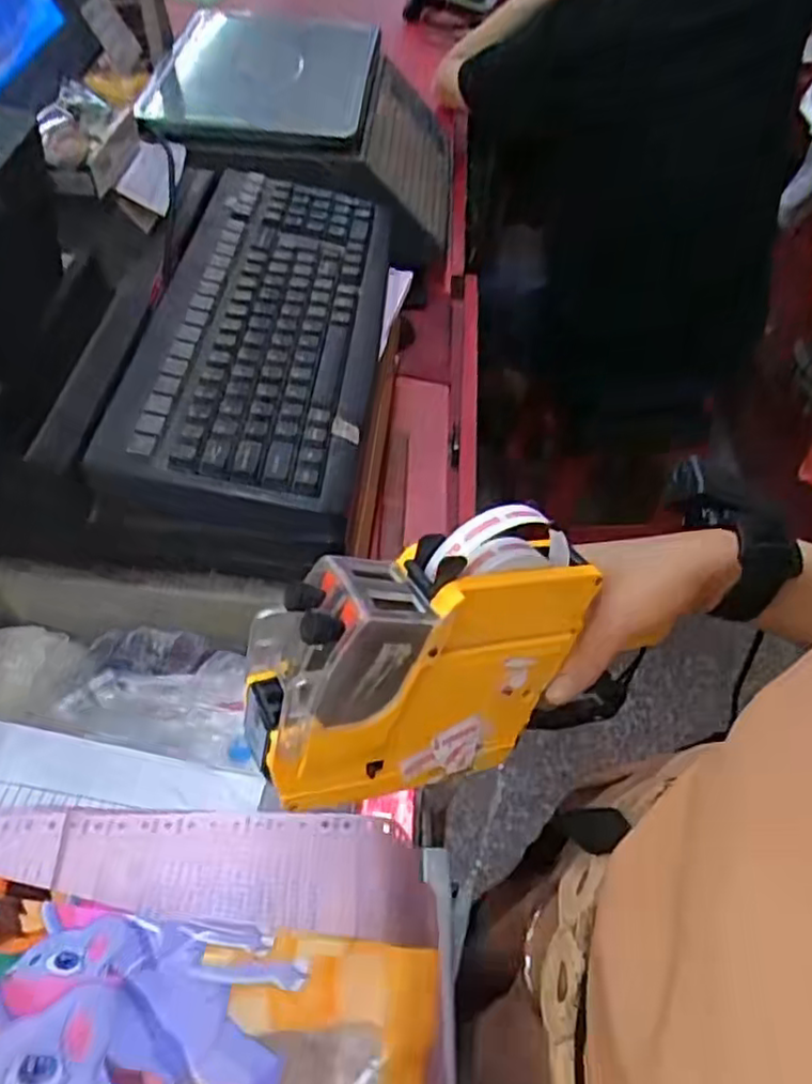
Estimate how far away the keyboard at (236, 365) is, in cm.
54.4
